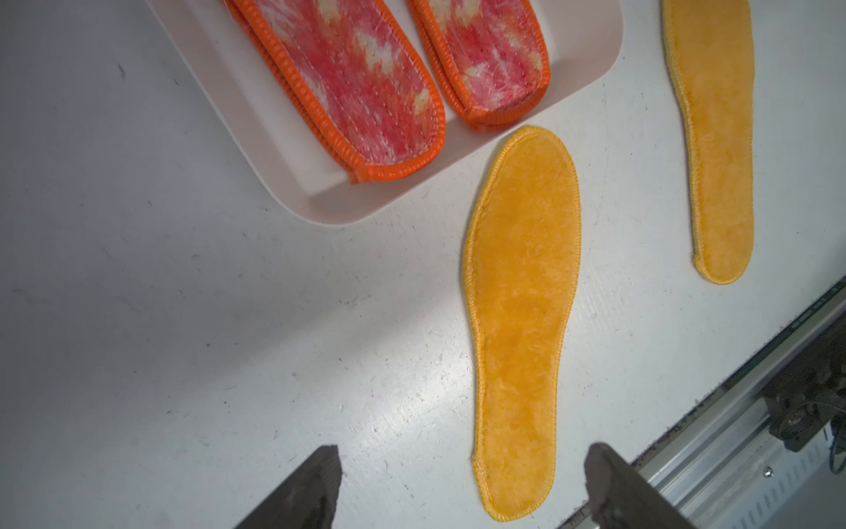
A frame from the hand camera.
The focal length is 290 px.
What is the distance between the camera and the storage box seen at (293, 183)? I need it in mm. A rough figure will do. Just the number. 154
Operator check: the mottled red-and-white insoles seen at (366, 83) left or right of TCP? left
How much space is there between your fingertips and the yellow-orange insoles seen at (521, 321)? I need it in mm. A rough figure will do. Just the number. 113
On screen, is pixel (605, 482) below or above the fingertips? below
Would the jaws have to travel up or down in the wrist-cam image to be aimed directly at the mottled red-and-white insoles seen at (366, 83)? up
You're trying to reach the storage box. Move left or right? left
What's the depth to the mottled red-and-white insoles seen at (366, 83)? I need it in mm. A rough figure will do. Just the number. 138
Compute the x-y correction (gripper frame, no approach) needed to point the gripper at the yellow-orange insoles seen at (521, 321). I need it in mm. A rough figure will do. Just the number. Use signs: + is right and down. [50, 21]
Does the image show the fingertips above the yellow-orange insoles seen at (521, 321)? no
